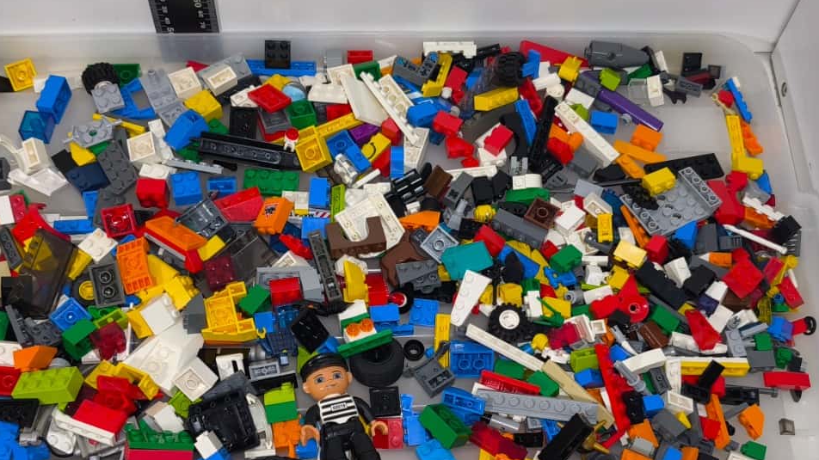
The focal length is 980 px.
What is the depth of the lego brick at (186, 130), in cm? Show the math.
Edge pixels: (168, 146), (200, 115)
Actual span ≈ 2.7 cm
Span in pixels = √((200 − 168)² + (146 − 115)²) = 45 px
Depth = focal length × actual span ÷ span in pixels = 980 × 2.7 ÷ 45 = 58.8 cm
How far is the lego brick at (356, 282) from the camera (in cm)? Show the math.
Edge pixels: (351, 257), (355, 301)
Actual span ≈ 2.6 cm
Span in pixels = √((355 − 351)² + (301 − 257)²) = 44 px
Depth = focal length × actual span ÷ span in pixels = 980 × 2.6 ÷ 44 = 57.9 cm
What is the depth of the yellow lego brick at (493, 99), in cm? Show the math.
Edge pixels: (473, 106), (518, 92)
Actual span ≈ 2.9 cm
Span in pixels = √((518 − 473)² + (106 − 92)²) = 47 px
Depth = focal length × actual span ÷ span in pixels = 980 × 2.9 ÷ 47 = 60.5 cm
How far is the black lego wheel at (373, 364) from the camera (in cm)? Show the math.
Edge pixels: (353, 376), (404, 356)
Actual span ≈ 3.0 cm
Span in pixels = √((404 − 353)² + (376 − 356)²) = 55 px
Depth = focal length × actual span ÷ span in pixels = 980 × 3.0 ÷ 55 = 53.5 cm
